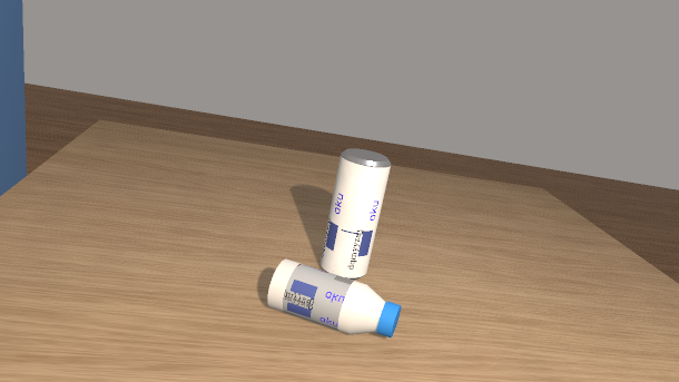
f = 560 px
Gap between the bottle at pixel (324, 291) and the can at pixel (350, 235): 0.07 metres
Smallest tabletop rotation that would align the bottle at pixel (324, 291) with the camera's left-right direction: 19°
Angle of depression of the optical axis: 17°
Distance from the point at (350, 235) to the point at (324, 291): 0.11 metres
